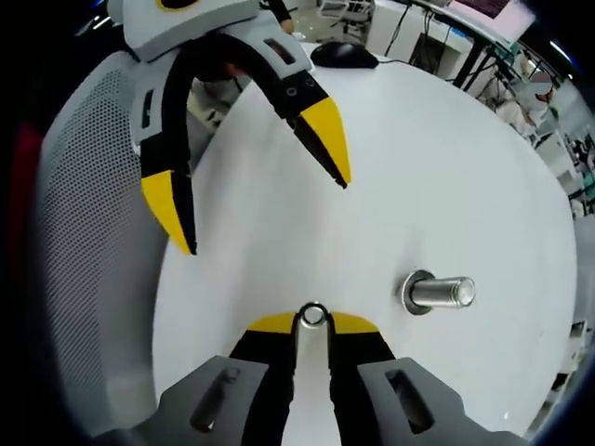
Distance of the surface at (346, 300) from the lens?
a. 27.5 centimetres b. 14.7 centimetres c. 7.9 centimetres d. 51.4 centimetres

b

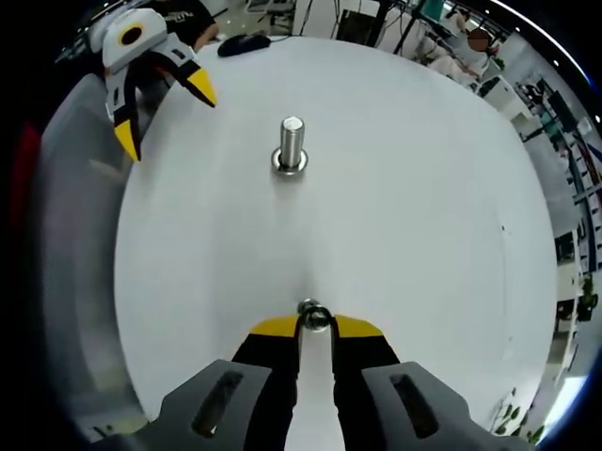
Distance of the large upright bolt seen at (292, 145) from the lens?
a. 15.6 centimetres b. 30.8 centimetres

a

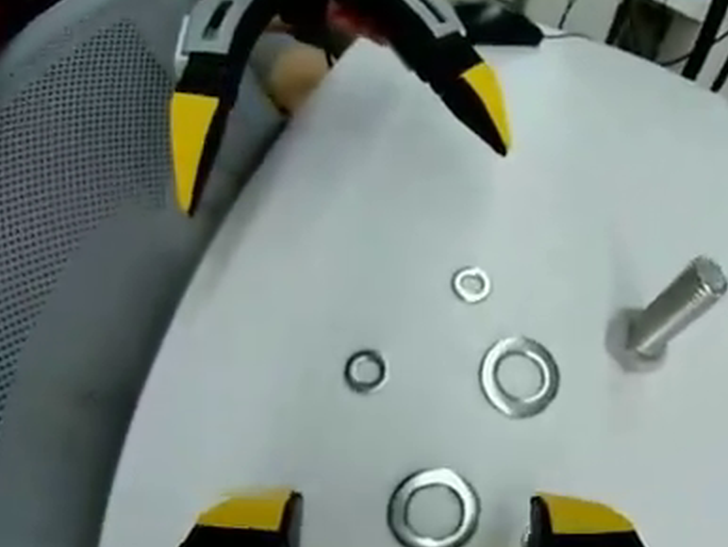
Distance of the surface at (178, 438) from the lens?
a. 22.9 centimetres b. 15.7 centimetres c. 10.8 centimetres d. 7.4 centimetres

b

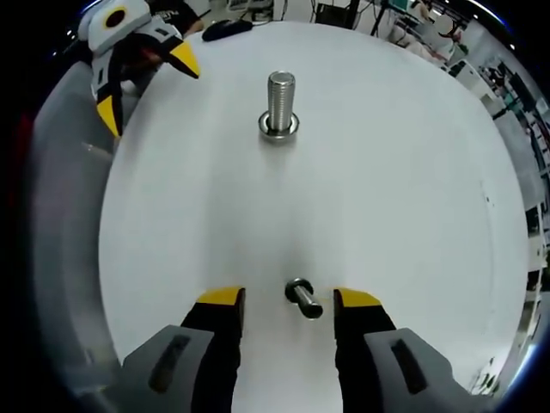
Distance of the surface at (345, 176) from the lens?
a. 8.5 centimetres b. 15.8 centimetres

b

